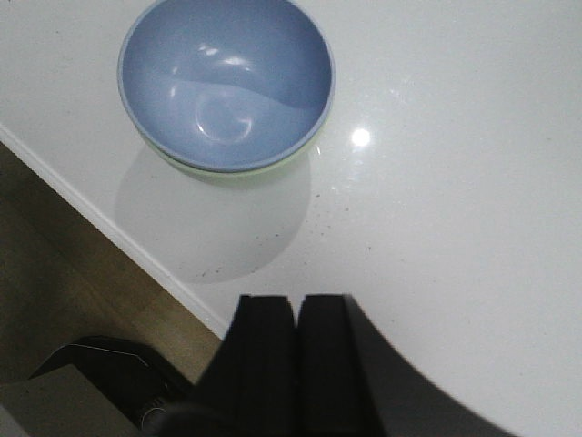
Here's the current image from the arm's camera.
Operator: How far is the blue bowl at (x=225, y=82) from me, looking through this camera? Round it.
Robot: Approximately 0.34 metres.
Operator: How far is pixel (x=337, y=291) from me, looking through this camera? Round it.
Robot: Approximately 0.30 metres.
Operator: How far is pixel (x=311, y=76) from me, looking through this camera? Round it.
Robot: Approximately 0.31 metres.
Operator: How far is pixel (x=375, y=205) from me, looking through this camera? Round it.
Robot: Approximately 0.33 metres.
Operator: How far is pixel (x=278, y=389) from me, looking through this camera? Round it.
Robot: Approximately 0.08 metres.
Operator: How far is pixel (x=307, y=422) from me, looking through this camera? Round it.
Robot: Approximately 0.08 metres.
